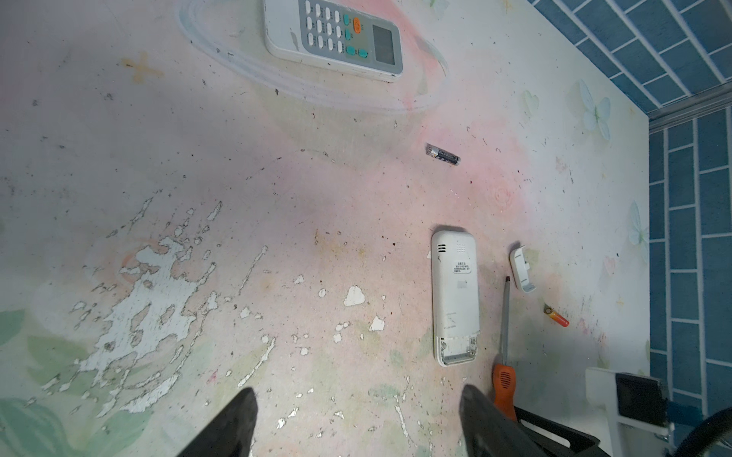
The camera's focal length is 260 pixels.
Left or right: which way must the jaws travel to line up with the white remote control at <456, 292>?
Right.
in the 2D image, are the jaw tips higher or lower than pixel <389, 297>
Lower.
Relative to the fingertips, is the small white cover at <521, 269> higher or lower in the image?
Higher.
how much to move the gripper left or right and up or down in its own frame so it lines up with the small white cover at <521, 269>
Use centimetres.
Right by 22.4 cm; down by 8.6 cm.
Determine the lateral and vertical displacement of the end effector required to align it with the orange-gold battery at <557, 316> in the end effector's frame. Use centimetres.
Right by 28.4 cm; down by 15.0 cm.
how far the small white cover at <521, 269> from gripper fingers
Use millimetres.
~332 mm.
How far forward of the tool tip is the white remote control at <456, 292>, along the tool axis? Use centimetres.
~16.1 cm.
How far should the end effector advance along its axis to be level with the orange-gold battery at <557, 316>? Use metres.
~0.216 m.
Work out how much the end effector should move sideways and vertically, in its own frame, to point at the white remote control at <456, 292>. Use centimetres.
Right by 10.9 cm; down by 7.3 cm.
